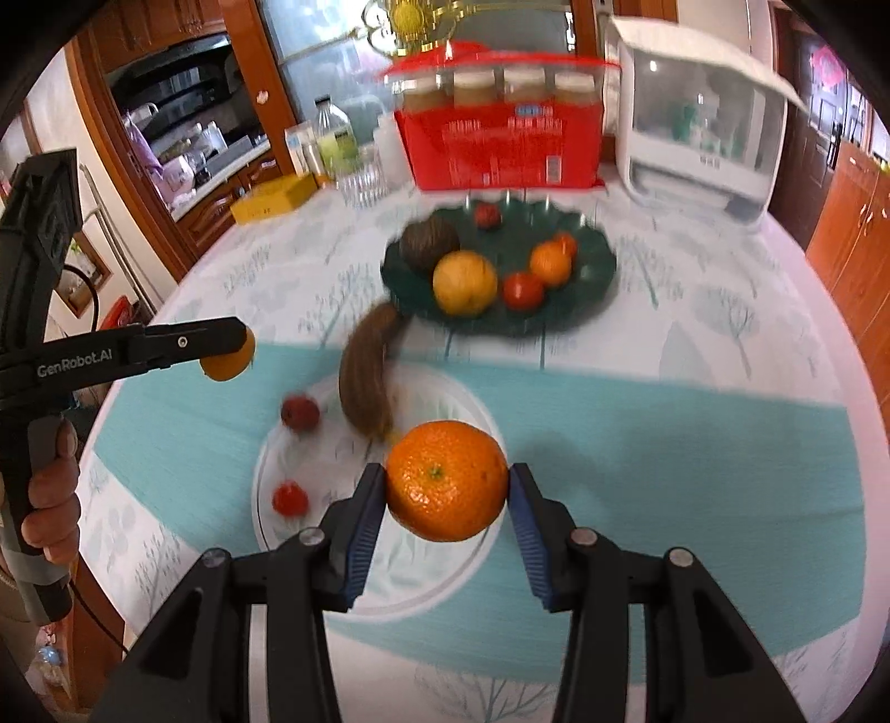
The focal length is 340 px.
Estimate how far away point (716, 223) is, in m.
0.355
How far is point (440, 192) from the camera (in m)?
0.473
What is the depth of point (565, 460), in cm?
21.9
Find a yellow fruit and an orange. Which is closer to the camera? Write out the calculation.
Yellow fruit: at (465, 282), depth ≈ 26.6 cm
Orange: at (445, 487), depth ≈ 10.6 cm
Comparison: 10.6 < 26.6
Answer: orange
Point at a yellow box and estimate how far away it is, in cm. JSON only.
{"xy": [271, 198], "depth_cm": 52.9}
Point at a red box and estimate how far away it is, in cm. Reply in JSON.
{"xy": [499, 143], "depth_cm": 37.9}
